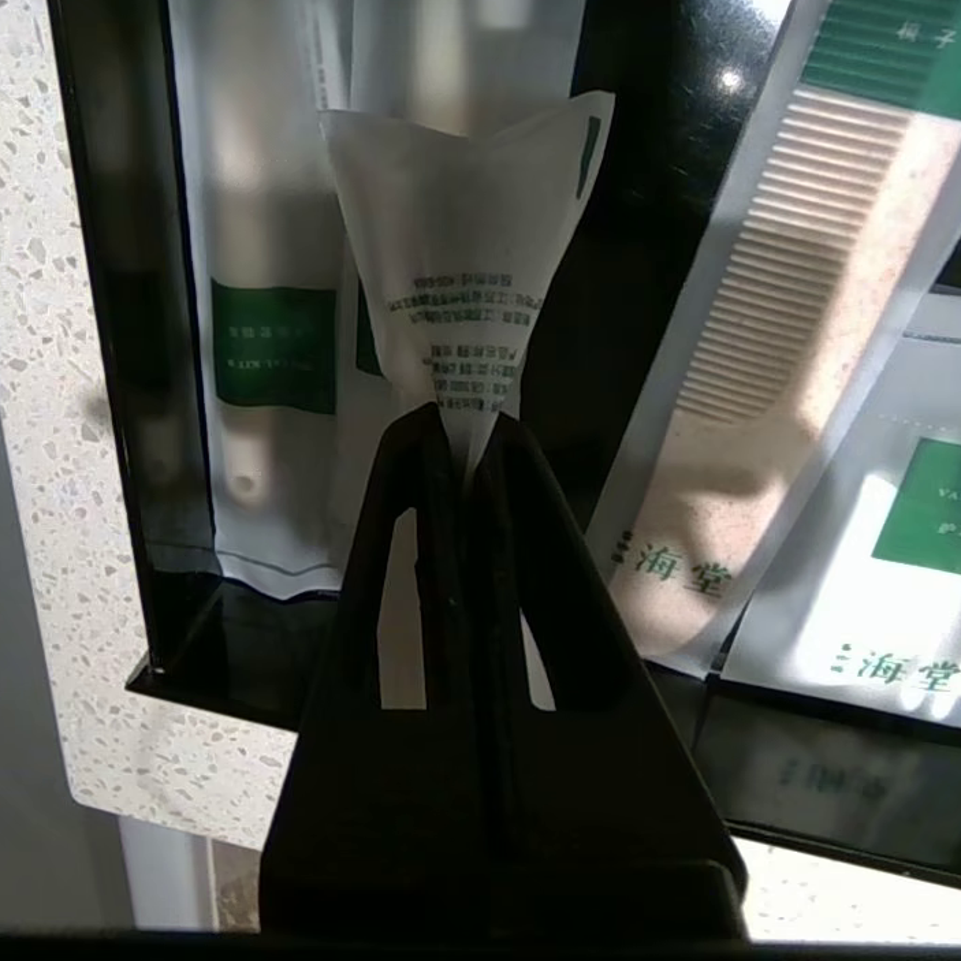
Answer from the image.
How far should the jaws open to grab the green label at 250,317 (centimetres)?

Something like 3 cm.

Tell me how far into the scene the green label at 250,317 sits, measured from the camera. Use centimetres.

18 cm, roughly.

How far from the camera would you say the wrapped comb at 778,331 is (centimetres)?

I'd estimate 16 cm.

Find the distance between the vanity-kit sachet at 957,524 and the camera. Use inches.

Close to 7 in.

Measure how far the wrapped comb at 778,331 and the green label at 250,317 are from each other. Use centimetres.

Best guess: 10 cm.

